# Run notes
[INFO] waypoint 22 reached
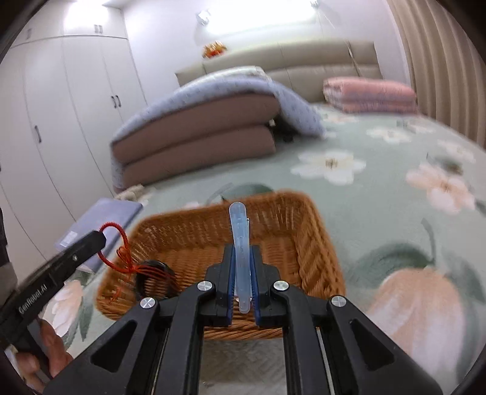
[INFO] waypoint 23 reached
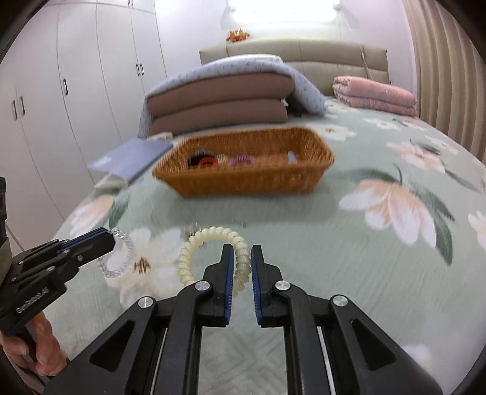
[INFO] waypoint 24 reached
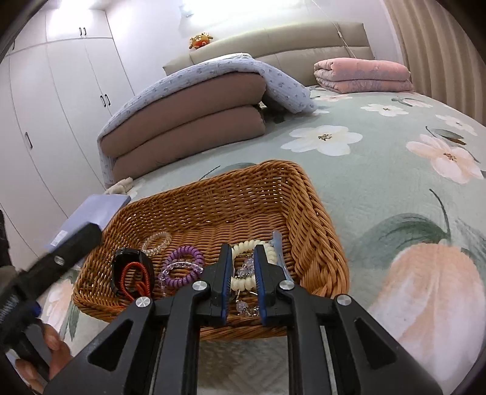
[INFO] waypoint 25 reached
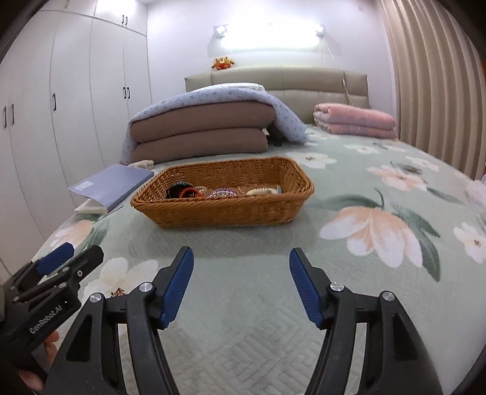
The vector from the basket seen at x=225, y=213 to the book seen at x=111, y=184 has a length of 42 cm.
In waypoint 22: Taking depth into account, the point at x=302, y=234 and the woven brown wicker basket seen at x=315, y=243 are 4 cm apart.
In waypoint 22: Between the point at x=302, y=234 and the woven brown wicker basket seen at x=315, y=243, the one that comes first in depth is the woven brown wicker basket seen at x=315, y=243.
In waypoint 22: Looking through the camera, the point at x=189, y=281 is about 23 cm away.
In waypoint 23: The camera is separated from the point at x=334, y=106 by 96 cm.
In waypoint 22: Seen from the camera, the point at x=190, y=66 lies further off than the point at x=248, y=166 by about 79 cm.
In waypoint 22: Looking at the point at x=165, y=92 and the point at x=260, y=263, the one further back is the point at x=165, y=92.
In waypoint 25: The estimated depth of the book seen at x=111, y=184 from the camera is 46 cm.
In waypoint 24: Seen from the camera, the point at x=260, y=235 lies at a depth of 21 cm.
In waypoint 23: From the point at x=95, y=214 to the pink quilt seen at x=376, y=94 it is 155 cm.
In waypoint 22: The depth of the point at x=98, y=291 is 17 cm.
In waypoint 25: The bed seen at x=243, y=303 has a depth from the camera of 17 cm.
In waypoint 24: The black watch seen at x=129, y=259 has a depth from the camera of 19 cm.
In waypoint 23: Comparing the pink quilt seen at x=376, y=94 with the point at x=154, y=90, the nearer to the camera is the point at x=154, y=90.
